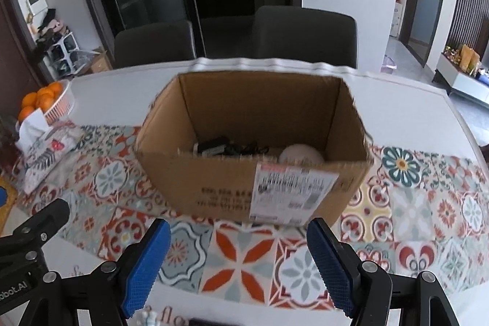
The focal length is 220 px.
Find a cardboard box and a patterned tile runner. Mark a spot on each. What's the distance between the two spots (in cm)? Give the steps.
Cardboard box: at (274, 109), depth ≈ 31.9 cm
Patterned tile runner: at (421, 210), depth ≈ 28.2 cm
Difference in the image plane ≈ 30.5 cm
Depth difference = 31.9 − 28.2 = 3.7 cm
Straight-line distance = √(difference in the image plane² + depth difference²) = √(30.5² + 3.7²) = 30.7 cm
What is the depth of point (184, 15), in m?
1.368
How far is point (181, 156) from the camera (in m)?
0.202
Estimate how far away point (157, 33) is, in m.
0.649
